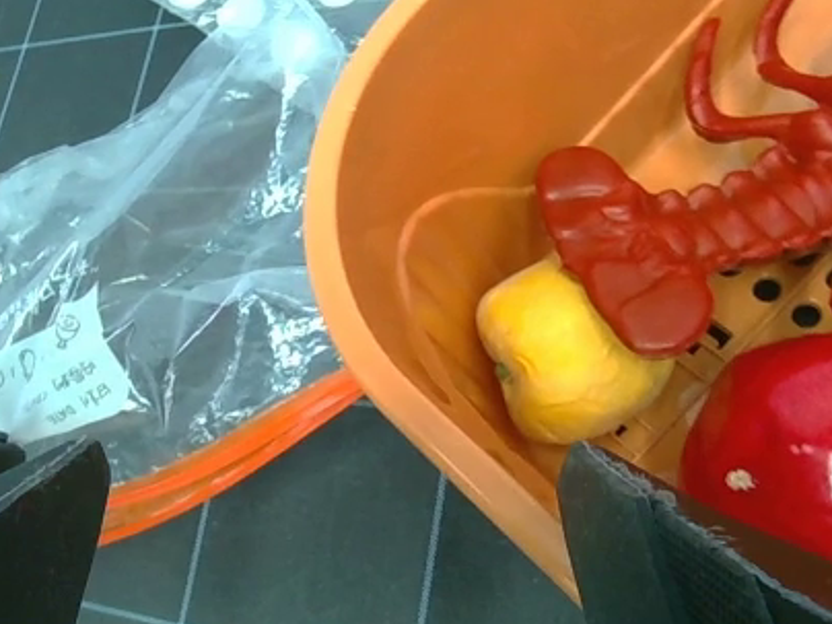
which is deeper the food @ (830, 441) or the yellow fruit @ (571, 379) yellow fruit
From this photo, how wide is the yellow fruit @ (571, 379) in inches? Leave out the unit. 1.7
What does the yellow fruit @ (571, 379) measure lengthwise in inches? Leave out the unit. 2.4
